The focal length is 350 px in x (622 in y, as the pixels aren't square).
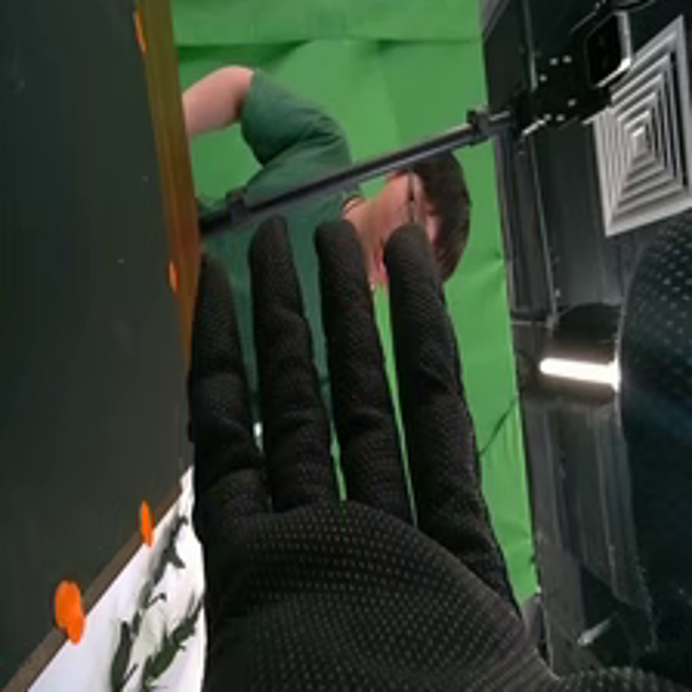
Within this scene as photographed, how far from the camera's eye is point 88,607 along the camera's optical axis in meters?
0.18

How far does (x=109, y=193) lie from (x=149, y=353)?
0.08 metres

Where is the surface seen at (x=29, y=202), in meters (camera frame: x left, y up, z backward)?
(0.162, 0.040, -0.176)

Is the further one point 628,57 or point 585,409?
point 585,409

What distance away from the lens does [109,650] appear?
0.20m

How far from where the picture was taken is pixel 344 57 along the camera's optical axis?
1.29 m

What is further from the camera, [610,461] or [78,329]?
[610,461]

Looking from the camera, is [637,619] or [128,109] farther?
[637,619]

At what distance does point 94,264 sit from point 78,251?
15 millimetres

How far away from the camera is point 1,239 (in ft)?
0.52

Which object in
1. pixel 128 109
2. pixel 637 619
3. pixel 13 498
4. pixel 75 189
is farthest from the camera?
pixel 637 619

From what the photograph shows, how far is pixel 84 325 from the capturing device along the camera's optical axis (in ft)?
0.68

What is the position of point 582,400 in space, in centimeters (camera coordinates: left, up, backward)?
(-138.2, -18.7, -205.7)

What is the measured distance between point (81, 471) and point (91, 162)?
4.73 inches

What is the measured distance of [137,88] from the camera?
322 millimetres

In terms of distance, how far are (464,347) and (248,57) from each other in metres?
1.01

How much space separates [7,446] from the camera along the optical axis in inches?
5.83

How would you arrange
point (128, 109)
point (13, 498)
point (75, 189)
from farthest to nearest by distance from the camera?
1. point (128, 109)
2. point (75, 189)
3. point (13, 498)

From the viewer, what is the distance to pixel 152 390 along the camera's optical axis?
0.935 feet

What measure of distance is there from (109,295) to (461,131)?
0.50 m

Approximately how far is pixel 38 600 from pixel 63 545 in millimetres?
20

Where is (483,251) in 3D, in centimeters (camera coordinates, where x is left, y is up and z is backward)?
(-52.7, 20.4, -137.0)

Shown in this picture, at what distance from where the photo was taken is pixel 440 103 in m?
1.31
